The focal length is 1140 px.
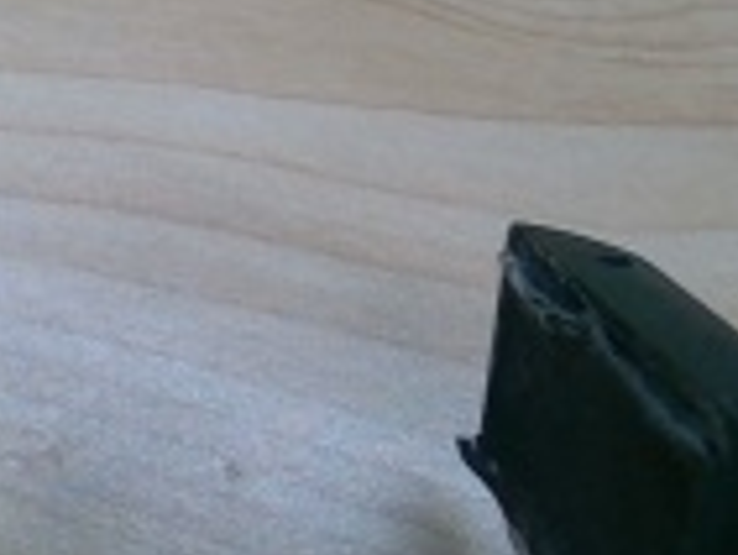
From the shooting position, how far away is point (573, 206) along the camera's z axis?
0.478ft

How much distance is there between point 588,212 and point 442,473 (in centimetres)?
4.0

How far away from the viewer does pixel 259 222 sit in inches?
5.48

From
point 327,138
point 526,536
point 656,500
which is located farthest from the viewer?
point 327,138

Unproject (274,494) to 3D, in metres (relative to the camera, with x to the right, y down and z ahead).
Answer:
(-0.010, 0.023, 0.120)

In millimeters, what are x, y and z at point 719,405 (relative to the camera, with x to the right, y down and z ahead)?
(21, 8, 77)

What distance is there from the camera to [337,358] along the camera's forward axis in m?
0.130

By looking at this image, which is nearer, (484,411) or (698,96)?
(484,411)

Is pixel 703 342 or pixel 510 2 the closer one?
pixel 703 342

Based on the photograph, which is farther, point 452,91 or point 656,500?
point 452,91

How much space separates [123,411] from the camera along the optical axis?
0.123 metres

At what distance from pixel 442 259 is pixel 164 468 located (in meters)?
0.042

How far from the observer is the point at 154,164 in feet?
0.467

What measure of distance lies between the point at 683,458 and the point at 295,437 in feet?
0.179

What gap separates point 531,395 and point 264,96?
0.068 m

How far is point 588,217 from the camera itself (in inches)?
5.70

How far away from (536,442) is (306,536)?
0.032 m

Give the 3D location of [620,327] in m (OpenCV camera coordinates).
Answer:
(0.018, 0.004, 0.088)

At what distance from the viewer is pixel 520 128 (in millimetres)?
152

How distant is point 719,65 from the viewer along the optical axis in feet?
0.528

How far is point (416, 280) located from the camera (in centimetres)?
13.7

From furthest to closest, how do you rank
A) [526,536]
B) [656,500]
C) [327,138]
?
[327,138] > [526,536] > [656,500]
